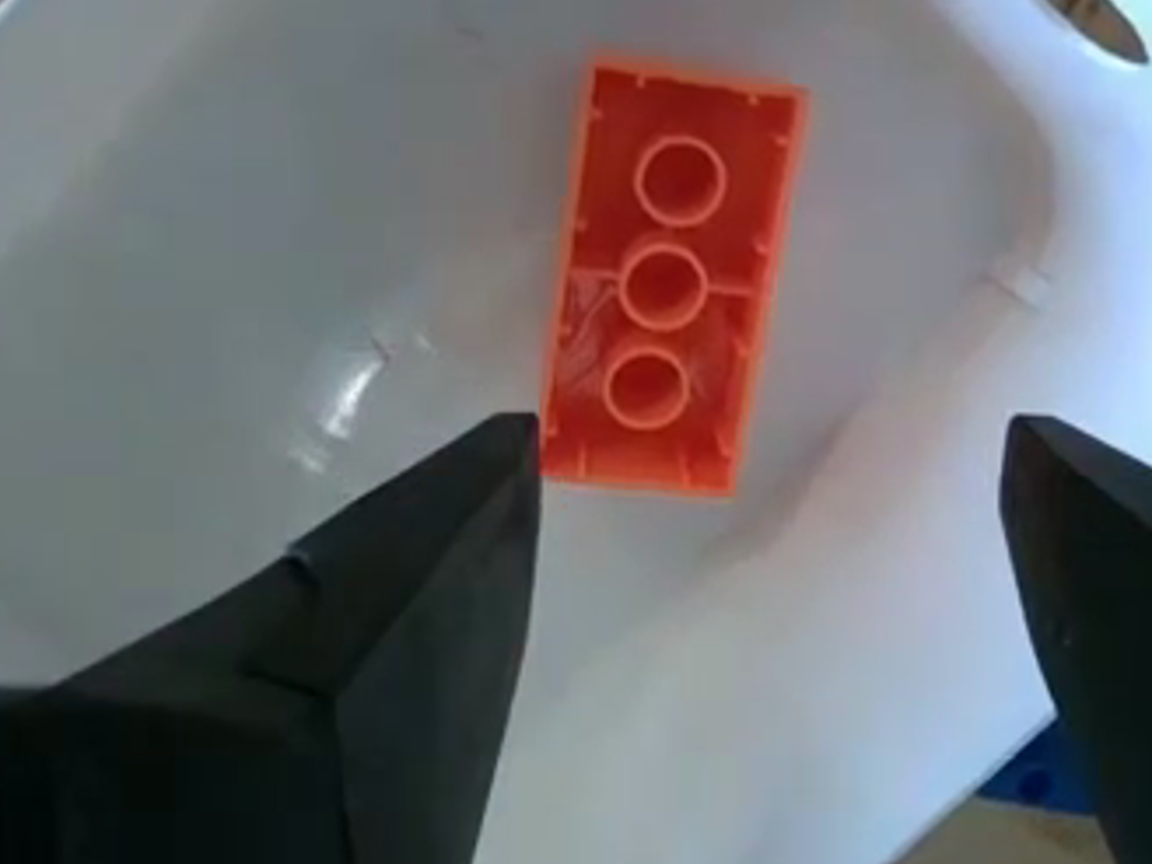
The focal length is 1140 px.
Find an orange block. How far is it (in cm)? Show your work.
Location: (691, 138)
Edge pixels: (636, 487), (699, 76)
Span in pixels = sqrt((699 - 636)^2 + (487 - 76)^2) = 416 px
Actual span ≈ 6.2 cm
Distance = focal length * actual span / span in pixels = 1140 * 6.2 / 416 = 17.0 cm
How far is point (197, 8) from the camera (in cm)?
17.1
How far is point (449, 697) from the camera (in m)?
0.078
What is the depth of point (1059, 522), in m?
0.093
